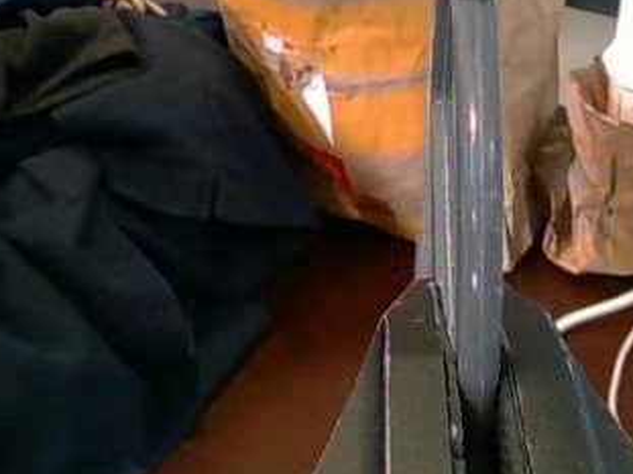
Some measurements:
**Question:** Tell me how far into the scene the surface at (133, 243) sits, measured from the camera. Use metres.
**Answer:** 0.396 metres.

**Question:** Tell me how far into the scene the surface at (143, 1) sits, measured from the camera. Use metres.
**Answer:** 0.516 metres.

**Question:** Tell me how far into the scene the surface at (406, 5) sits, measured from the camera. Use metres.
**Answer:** 0.399 metres.

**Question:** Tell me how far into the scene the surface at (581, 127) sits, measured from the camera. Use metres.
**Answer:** 0.443 metres.

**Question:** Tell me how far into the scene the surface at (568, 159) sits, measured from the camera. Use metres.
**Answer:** 0.482 metres.

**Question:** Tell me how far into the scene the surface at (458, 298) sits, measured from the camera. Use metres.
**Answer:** 0.079 metres.

